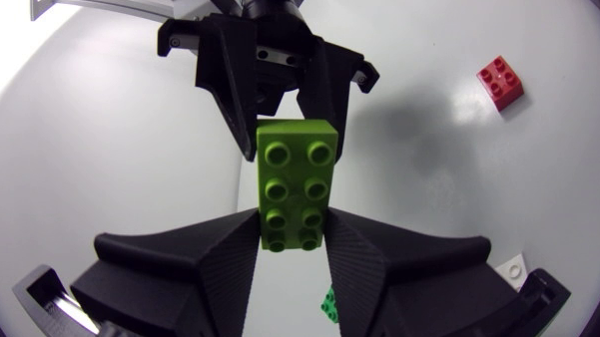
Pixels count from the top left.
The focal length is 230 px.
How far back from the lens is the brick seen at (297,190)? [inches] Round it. About 4 inches.
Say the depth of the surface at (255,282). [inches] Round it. About 18 inches.
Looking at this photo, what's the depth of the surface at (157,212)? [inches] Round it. About 22 inches.
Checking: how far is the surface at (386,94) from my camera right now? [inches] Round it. About 10 inches.
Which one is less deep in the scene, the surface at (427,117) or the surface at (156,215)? The surface at (427,117).
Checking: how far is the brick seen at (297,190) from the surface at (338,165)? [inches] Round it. About 8 inches.
